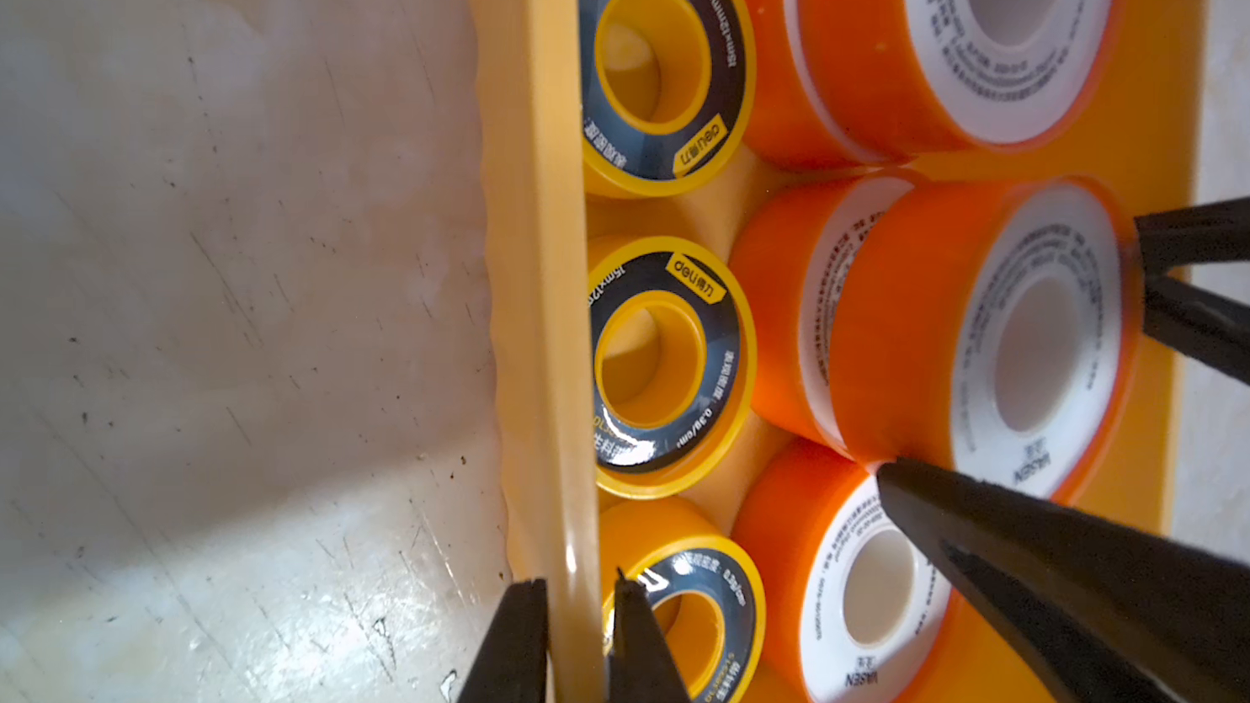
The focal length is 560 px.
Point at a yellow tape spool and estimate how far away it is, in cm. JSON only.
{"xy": [664, 24], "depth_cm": 12.3}
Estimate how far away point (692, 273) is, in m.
0.12
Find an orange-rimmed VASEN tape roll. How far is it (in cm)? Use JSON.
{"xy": [990, 311], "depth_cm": 11.3}
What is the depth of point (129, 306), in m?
0.10
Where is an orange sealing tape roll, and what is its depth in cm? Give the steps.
Pixel: (855, 588)
Edges: (757, 483), (905, 691)
Size in the image = sqrt((905 - 757)**2 + (691 - 483)**2) = 255 px
Actual size ~ 7.5 cm
Distance = focal length * actual size / size in the image = 560 * 7.5 / 255 = 16.5 cm
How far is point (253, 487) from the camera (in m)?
0.11
